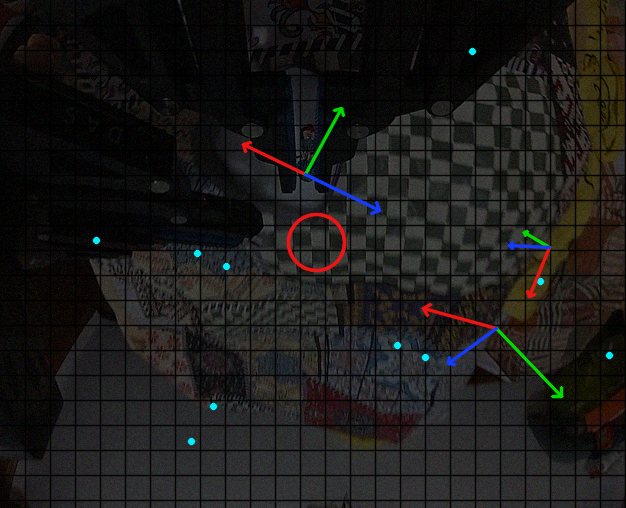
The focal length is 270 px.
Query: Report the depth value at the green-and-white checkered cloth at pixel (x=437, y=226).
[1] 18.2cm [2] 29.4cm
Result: 1
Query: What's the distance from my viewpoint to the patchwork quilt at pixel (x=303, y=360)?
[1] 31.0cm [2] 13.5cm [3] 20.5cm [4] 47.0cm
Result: 4
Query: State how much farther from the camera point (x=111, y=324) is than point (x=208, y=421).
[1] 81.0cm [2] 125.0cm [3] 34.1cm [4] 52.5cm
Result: 4
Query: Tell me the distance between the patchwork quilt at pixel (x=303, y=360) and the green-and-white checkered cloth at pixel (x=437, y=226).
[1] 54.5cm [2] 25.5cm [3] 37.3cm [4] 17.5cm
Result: 3
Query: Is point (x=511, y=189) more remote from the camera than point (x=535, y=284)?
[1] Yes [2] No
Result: 2
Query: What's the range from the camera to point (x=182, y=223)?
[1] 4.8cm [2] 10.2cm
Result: 2
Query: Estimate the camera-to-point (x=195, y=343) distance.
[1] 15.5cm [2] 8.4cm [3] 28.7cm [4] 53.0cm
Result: 4
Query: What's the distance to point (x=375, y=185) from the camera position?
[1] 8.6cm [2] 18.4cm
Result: 2
